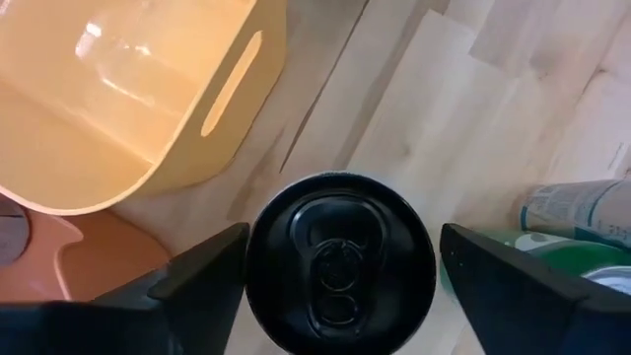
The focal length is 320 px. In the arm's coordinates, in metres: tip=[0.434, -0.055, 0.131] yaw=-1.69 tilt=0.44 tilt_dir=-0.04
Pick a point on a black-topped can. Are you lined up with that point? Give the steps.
Black-topped can: at (339, 261)
Spot straight below the gripper: (347, 236)
Offset right in the picture: about -0.003 m
Offset up in the picture: about -0.006 m
Picture right, in the arm's axes = (cos(yaw), sin(yaw)) = (cos(-1.69), sin(-1.69)) = (-0.119, -0.993)
Picture up, in the arm's axes = (-sin(yaw), cos(yaw)) = (0.993, -0.119)
Move = offset right * picture right + offset up * picture up = -0.003 * (-0.119, -0.993) + (-0.006) * (0.993, -0.119) = (-0.006, 0.004) m
Target = tip + move = (0.434, -0.055) + (-0.006, 0.004) = (0.428, -0.051) m
Distance to move = sqrt((-0.006)^2 + 0.004^2) = 0.007 m
Lined up (within 0.02 m)? 0.007 < 0.02, so yes
